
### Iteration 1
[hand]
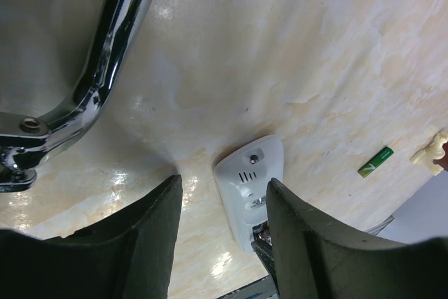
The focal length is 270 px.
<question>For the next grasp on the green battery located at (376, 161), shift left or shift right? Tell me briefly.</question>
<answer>Should be right.</answer>
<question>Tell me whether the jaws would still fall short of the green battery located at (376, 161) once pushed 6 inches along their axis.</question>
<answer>no</answer>

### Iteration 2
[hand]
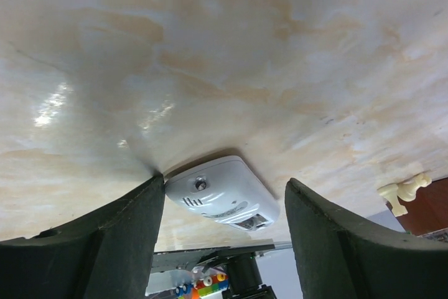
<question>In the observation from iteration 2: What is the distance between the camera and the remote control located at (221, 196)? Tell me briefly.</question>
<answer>5.9 inches from the camera.</answer>
